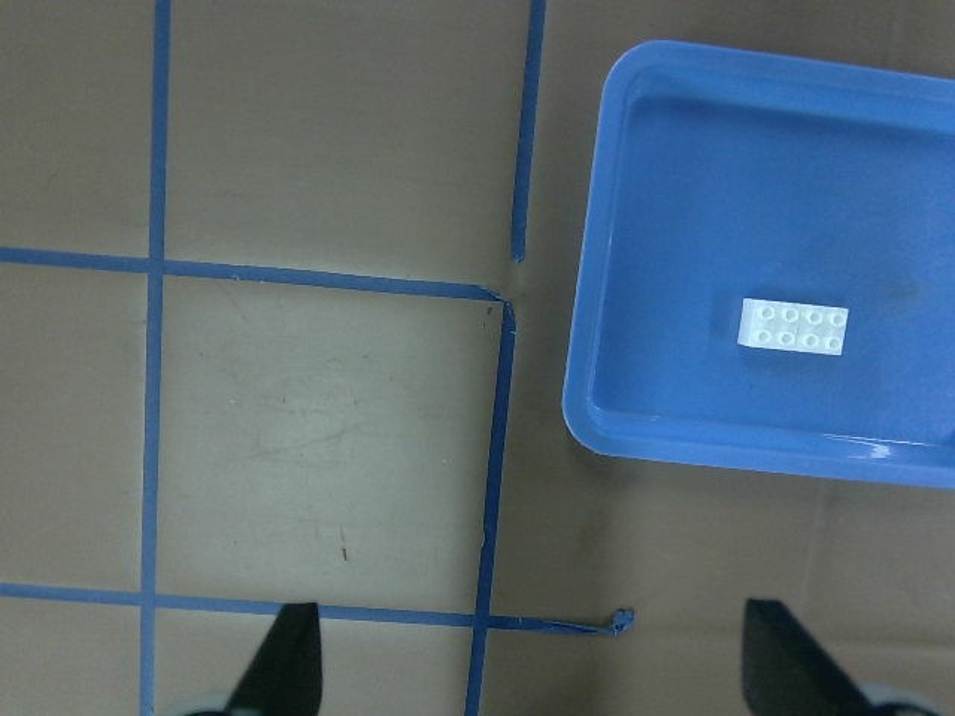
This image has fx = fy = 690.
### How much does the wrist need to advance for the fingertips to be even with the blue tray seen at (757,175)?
It's 331 millimetres.

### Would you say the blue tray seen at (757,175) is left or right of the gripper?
From what I can see, right.

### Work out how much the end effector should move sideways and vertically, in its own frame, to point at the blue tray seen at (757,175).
Move the gripper 173 millimetres right and 148 millimetres up.

